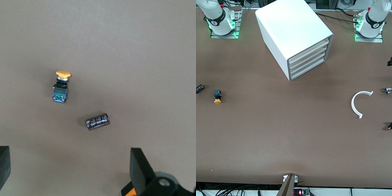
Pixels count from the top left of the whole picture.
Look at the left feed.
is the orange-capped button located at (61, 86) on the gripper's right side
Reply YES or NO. NO
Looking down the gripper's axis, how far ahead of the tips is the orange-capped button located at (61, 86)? 37.8 cm.
